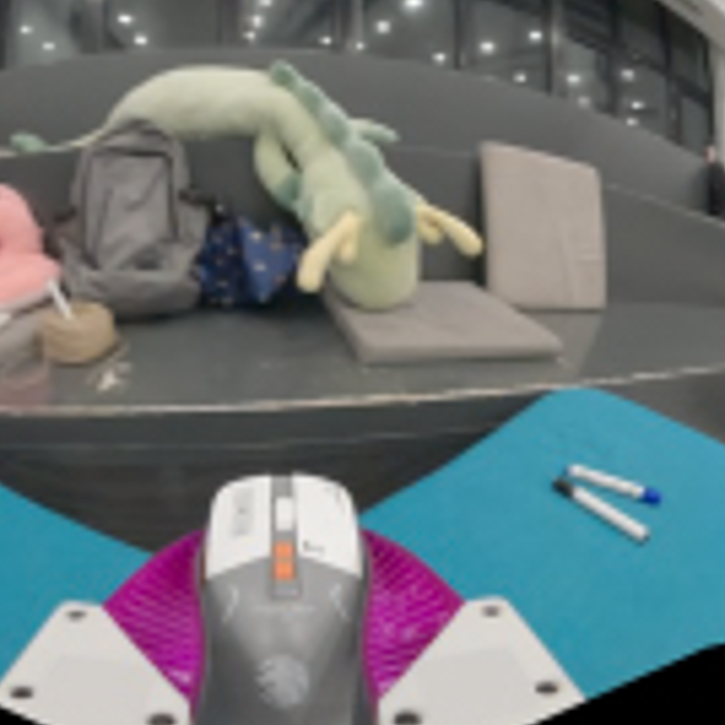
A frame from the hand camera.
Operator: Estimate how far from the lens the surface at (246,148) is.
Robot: I'd say 104 centimetres.
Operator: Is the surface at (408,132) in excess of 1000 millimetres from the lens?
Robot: yes
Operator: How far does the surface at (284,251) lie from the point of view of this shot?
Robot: It's 98 centimetres away.
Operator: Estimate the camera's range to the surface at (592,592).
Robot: The depth is 37 centimetres.
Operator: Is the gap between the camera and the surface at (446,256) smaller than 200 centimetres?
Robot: yes
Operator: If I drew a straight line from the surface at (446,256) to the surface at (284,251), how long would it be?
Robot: Somewhere around 53 centimetres.
